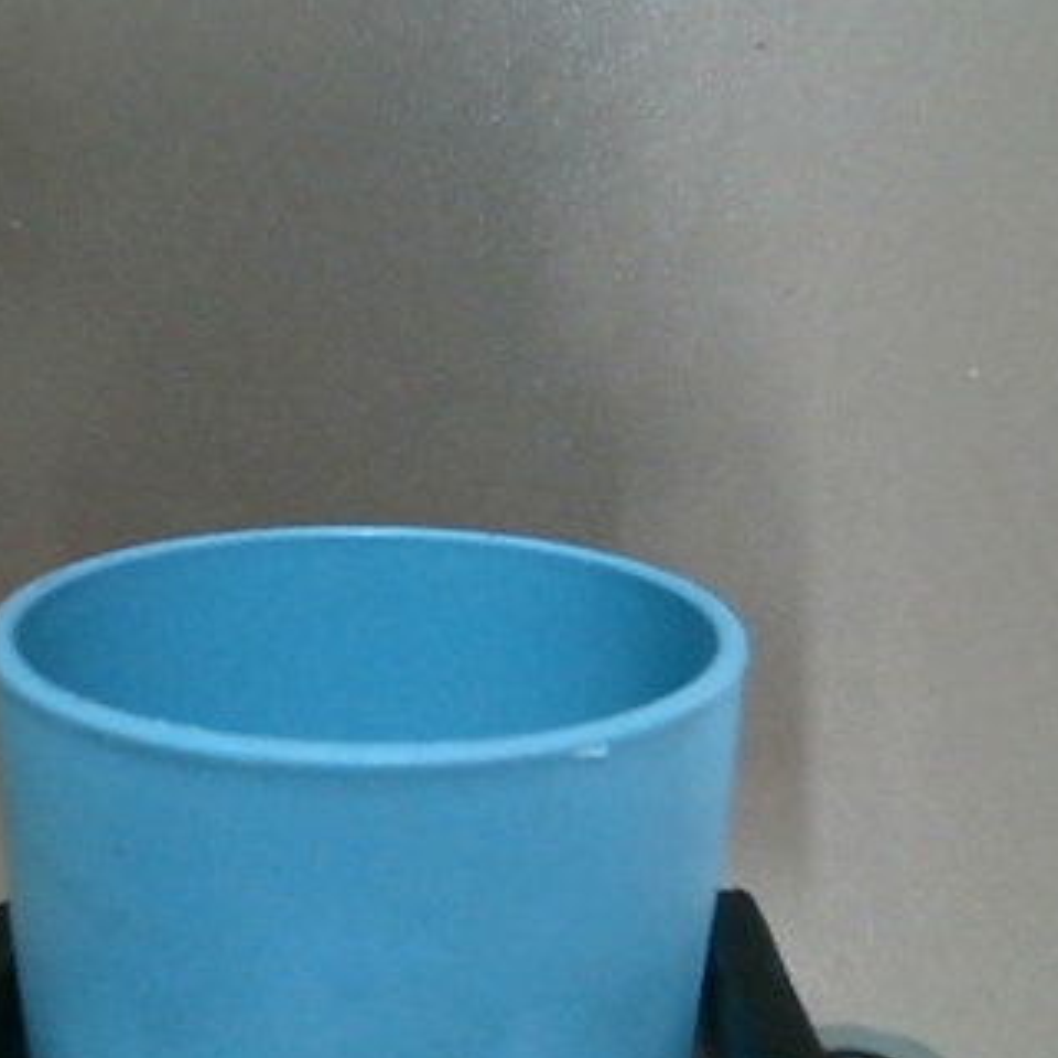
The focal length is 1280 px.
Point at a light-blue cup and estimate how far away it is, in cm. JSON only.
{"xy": [368, 795], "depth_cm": 10.6}
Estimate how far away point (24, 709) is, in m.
0.115
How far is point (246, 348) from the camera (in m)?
0.177
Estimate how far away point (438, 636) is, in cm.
17.2
